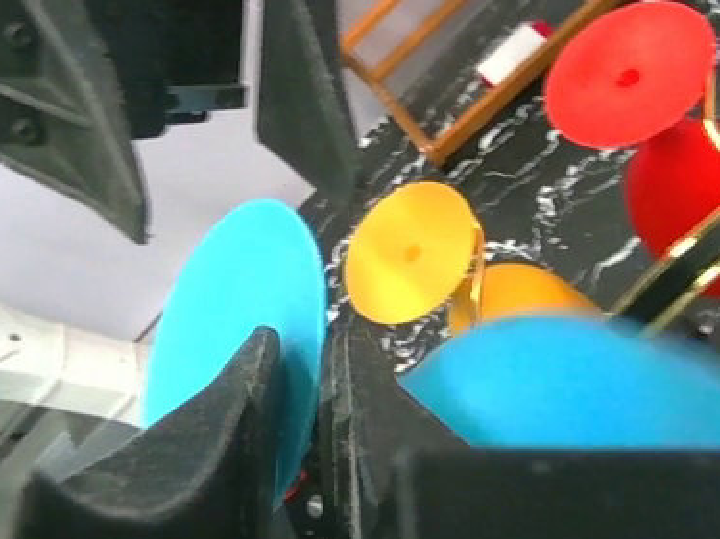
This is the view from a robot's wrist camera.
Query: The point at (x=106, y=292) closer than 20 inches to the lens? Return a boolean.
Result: false
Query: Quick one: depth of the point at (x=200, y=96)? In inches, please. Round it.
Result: 11 inches
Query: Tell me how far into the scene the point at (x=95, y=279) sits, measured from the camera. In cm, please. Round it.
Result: 91 centimeters
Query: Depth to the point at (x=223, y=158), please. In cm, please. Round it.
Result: 87 centimeters
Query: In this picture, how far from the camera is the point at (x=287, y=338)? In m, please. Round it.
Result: 0.15 meters
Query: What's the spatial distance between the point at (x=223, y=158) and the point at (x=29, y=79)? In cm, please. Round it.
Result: 65 centimeters
